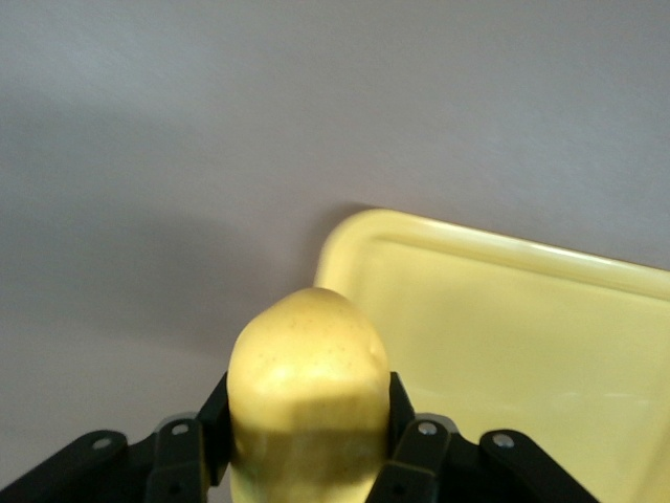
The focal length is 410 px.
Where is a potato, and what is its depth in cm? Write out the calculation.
Position in the image: (308, 371)
Endpoints: (229, 395), (387, 395)
Span in the image = 387 - 229 = 158 px
True span ~ 5.0 cm
Distance from the camera = focal length * true span / span in the image = 410 * 5.0 / 158 = 13.0 cm
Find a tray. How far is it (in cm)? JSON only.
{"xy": [538, 340], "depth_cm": 29.6}
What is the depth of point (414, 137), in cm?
25.9
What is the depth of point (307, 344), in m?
0.123
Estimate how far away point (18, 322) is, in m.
0.288
